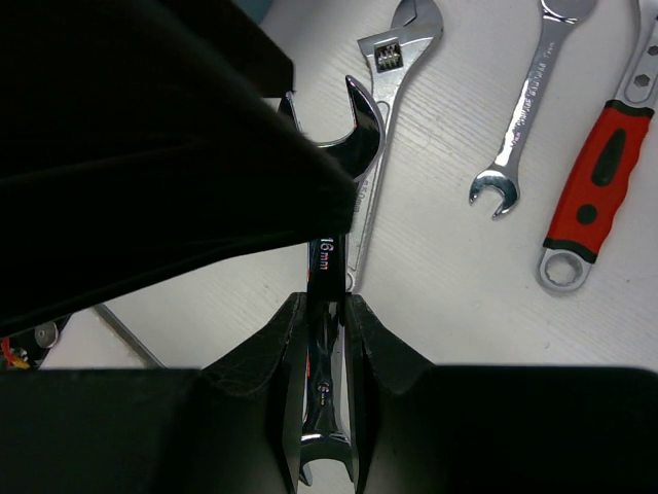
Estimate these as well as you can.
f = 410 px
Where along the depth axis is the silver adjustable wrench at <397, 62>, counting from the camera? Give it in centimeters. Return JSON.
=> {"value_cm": 31.1}
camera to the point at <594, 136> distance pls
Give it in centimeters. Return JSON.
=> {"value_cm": 26.8}
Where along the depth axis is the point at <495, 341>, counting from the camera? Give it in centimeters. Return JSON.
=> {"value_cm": 28.9}
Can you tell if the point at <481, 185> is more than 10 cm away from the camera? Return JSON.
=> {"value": true}
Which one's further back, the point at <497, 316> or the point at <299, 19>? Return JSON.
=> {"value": "point at <299, 19>"}
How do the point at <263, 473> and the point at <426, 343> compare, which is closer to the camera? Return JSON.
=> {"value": "point at <263, 473>"}
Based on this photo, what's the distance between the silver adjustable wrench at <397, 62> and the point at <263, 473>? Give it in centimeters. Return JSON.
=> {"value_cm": 31.1}
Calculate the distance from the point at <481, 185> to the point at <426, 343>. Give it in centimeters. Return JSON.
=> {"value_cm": 12.3}
